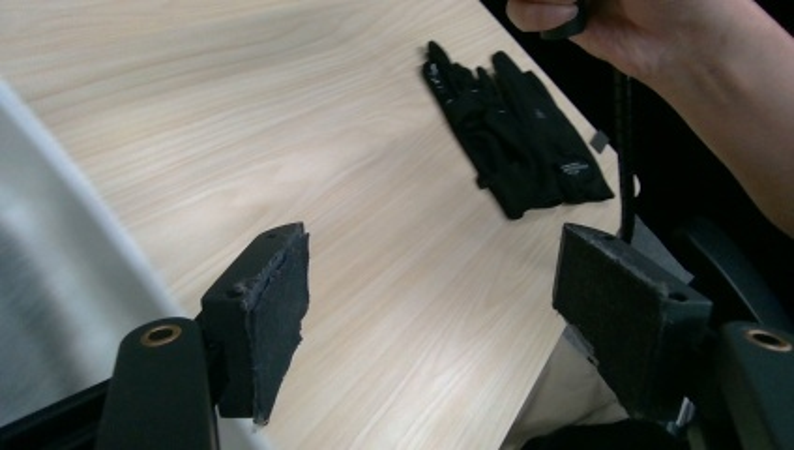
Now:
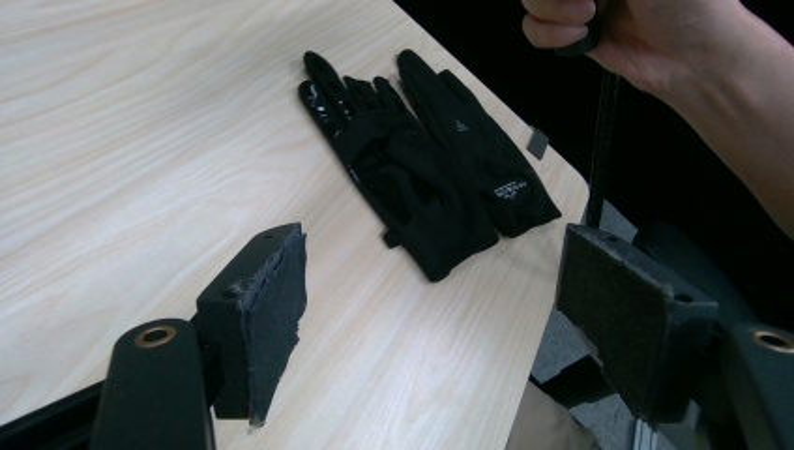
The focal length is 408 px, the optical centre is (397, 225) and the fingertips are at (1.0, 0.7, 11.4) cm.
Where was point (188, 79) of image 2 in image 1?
[350, 47]
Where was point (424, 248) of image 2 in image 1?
[506, 193]
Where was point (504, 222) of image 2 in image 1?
[569, 190]
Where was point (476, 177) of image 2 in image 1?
[548, 153]
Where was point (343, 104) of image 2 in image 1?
[454, 81]
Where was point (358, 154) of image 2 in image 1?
[463, 118]
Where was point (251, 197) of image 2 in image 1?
[389, 133]
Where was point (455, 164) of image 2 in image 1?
[534, 139]
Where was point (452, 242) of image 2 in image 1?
[528, 194]
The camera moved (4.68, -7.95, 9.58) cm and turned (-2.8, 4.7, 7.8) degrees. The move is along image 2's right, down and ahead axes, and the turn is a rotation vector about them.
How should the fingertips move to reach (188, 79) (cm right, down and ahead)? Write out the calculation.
In image 1: (350, 47)
Lens distortion: small
With the camera's turn undone = (350, 47) rotated by (2.8, -4.7, -7.8) degrees = (288, 31)
Disparity in x = 288 − 188 = 100 px
Pixels from centre = 288 − 397 = -109 px
Depth = (focal length × move right − pixels from centre × move ahead) / disparity = (408 × 4.68 − (-109) × 9.58) / 100 = (1909.44 − (-1044.22)) / 100 = 2953.66 / 100 = 29.5 cm
Right of the camera ≈ -15.3 cm
Down from the camera ≈ -10.6 cm
From the fingertips = (right, down, depth) − fingertips = (-15.3, -10.6, 29.5) − (1.0, 0.7, 11.4) = (-16.3, -11.3, 18.1) cm
Would the fingertips close on that exact spot? no
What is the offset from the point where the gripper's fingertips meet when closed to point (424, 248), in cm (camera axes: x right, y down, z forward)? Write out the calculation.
In image 1: (506, 193)
Lens distortion: small
With the camera's turn undone = (506, 193) rotated by (2.8, -4.7, -7.8) degrees = (465, 162)
Disparity in y = 162 − 248 = -86 px
Pixels from centre = 162 − 225 = -63 px
Depth = (focal length × move down − pixels from centre × move ahead) / disparity = (408 × (-7.95) − (-63) × 9.58) / (-86) = (-3243.6 − (-603.54)) / (-86) = -2640.06 / (-86) = 30.7 cm
Right of the camera = (x − centre x) × depth / focal length = (424 − 397) × 30.7 / 408 = 2.0 cm
Down from the camera = (y − centre y) × depth / focal length = (248 − 225) × 30.7 / 408 = 1.7 cm
From the fingertips = (right, down, depth) − fingertips = (2.0, 1.7, 30.7) − (1.0, 0.7, 11.4) = (1.0, 1.0, 19.3) cm
Would the fingertips close on that exact spot? no
